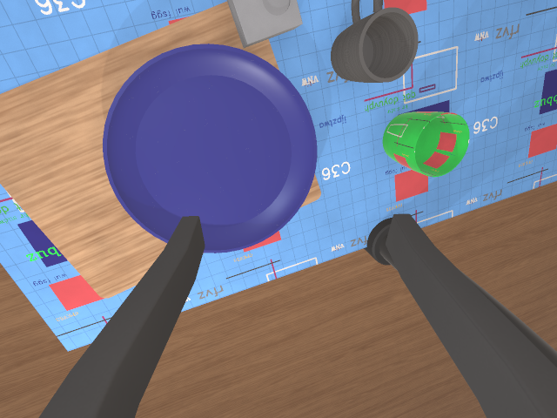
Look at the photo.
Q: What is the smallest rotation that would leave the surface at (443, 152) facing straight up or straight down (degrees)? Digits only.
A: 87
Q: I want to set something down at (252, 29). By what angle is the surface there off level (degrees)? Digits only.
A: 0
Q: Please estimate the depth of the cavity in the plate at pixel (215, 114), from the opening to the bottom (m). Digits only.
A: 0.02
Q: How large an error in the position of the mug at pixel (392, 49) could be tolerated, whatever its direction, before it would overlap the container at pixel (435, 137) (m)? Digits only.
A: 0.08
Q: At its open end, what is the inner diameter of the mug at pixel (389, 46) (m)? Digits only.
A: 0.07
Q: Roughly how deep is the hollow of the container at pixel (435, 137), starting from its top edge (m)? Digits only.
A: 0.08
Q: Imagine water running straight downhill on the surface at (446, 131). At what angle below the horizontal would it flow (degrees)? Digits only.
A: 87
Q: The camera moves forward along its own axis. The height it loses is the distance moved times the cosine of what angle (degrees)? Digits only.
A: 26
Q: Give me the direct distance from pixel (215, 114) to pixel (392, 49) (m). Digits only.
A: 0.24
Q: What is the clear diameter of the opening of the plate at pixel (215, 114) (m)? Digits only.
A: 0.27
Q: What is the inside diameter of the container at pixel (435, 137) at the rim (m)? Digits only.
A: 0.09
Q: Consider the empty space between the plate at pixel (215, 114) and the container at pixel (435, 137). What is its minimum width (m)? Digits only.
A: 0.12
